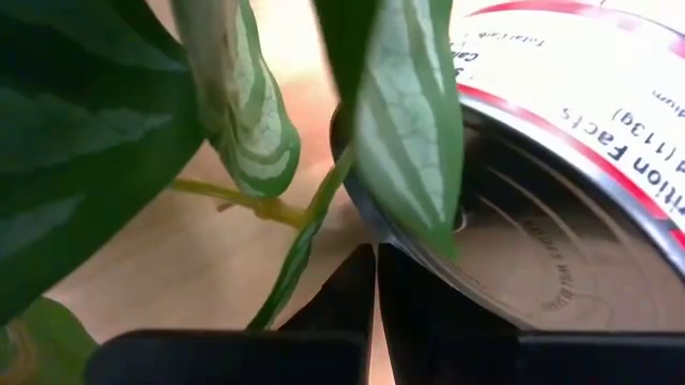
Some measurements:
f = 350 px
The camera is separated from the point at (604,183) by 64 mm.
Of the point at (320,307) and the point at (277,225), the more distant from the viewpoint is the point at (277,225).
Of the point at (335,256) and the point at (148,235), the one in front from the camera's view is the point at (148,235).
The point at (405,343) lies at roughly 77 mm from the camera.
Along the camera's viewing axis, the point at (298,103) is 103 mm out.
